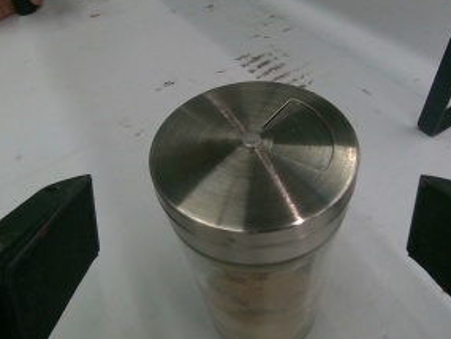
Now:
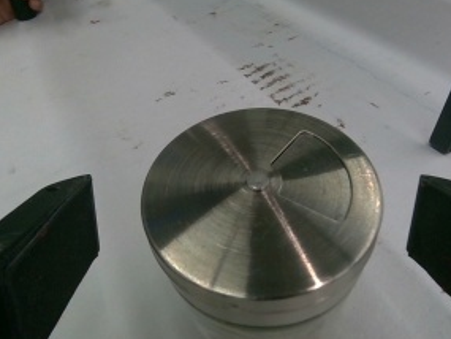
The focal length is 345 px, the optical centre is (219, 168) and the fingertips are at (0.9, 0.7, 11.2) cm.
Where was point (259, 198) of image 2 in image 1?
[253, 154]
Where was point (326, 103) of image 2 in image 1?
[320, 90]
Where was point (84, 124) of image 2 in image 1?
[87, 113]
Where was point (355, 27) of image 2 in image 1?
[348, 18]
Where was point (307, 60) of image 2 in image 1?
[302, 50]
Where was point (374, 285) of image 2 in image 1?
[361, 256]
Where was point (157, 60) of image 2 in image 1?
[156, 52]
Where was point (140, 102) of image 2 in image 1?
[140, 91]
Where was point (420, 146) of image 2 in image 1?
[408, 129]
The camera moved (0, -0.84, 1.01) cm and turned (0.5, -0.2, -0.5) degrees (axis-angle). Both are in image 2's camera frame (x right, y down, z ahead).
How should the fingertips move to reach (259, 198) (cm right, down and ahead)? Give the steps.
Match in image 1: (253, 154)
Lens distortion: small
Without the rotation = (253, 154) rotated by (-0.5, 0.2, 0.5) degrees = (254, 157)
Disparity in y = 157 - 198 = -41 px
Pixels from centre = 157 - 168 = -11 px
Depth = (focal length * move down - pixels from centre * move ahead) / disparity = (345 * (-0.84) - (-11) * 1.01) / (-41) = (-289.8 - (-11.11)) / (-41) = -278.69 / (-41) = 6.8 cm
Right of the camera = (x - centre x) * depth / focal length = (259 - 219) * 6.8 / 345 = 0.8 cm
Down from the camera = (y - centre y) * depth / focal length = (198 - 168) * 6.8 / 345 = 0.6 cm
From the fingertips = (right, down, depth) - fingertips = (0.8, 0.6, 6.8) - (0.9, 0.7, 11.2) = (-0.1, -0.1, -4.4) cm
Would the fingertips close on that exact spot? maybe
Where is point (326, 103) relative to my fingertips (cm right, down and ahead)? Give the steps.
Match in image 1: (320, 90)
Lens distortion: small
Without the rotation = (320, 90) rotated by (-0.5, 0.2, 0.5) degrees = (322, 94)
Disparity in y = 94 - 103 = -9 px, too small to triangulate
Depth by eye ~ 24.0 cm
Right of the camera = (x - centre x) * depth / focal length = (326 - 219) * 24.0 / 345 = 7.4 cm
Down from the camera = (y - centre y) * depth / focal length = (103 - 168) * 24.0 / 345 = -4.5 cm
From the fingertips = (right, down, depth) - fingertips = (7.4, -4.5, 24.0) - (0.9, 0.7, 11.2) = (6.5, -5.2, 12.8) cm
Would the fingertips close on that exact spot? no
